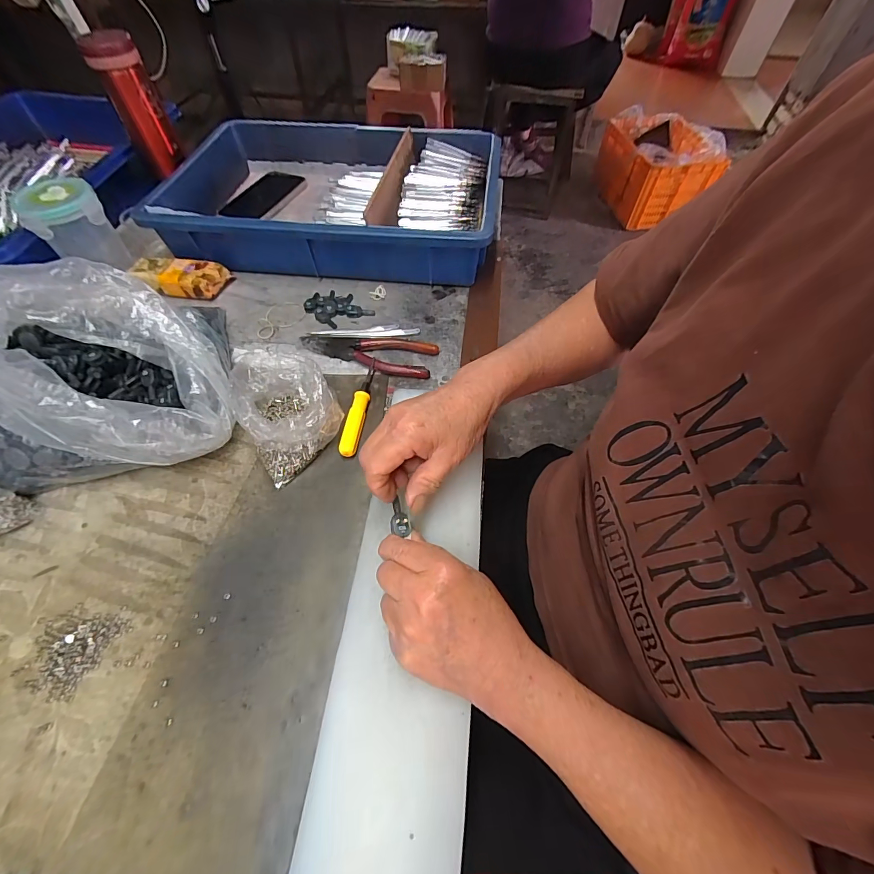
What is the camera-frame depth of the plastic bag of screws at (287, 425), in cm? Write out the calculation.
Opposite edges: (235, 349), (304, 470)
True size across the view ≈ 12.9 cm
Apparent size = √((304 − 235)² + (470 − 349)²) = 139 px
Focal length ≈ 390 px
Distance from the camera = focal length × true size / apparent size = 390 × 12.9 / 139 = 36.2 cm
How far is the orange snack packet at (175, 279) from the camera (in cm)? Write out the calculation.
Opposite edges: (129, 270), (232, 280)
True size across the view ≈ 13.1 cm
Apparent size = √((232 − 129)² + (280 − 270)²) = 103 px
Distance from the camera = focal length × true size / apparent size = 390 × 13.1 / 103 = 49.6 cm
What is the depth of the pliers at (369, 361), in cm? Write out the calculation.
Opposite edges: (301, 340), (438, 354)
True size across the view ≈ 15.3 cm
Apparent size = √((438 − 301)² + (354 − 340)²) = 138 px
Distance from the camera = focal length × true size / apparent size = 390 × 15.3 / 138 = 43.2 cm
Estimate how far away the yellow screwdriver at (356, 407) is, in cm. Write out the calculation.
Opposite edges: (370, 367), (347, 458)
True size across the view ≈ 9.4 cm
Apparent size = √((370 − 347)² + (458 − 367)²) = 94 px
Distance from the camera = focal length × true size / apparent size = 390 × 9.4 / 94 = 39.0 cm
